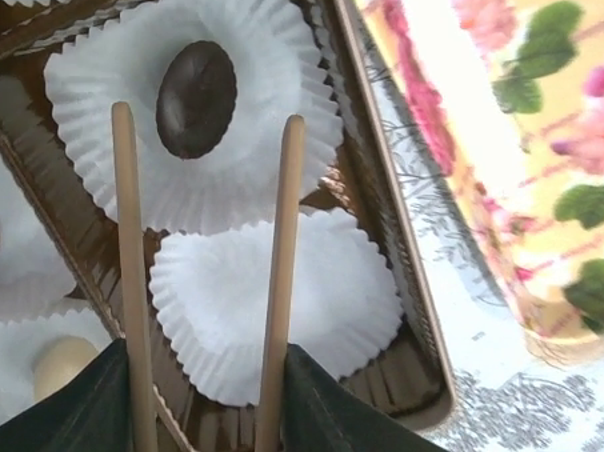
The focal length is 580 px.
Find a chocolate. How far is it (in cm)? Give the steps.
Position in the image: (198, 83)
Edges: (178, 156), (215, 42)
Apparent size = √((215 − 178)² + (156 − 42)²) = 120 px
Real size ≈ 3.7 cm
Distance from the camera = focal length × real size / apparent size = 580 × 3.7 / 120 = 17.9 cm
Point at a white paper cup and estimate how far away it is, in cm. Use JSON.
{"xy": [206, 194], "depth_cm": 20.4}
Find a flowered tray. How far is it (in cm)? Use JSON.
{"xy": [595, 106], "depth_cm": 18.9}
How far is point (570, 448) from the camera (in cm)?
26.7
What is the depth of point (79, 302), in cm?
22.2
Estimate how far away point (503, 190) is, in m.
0.206
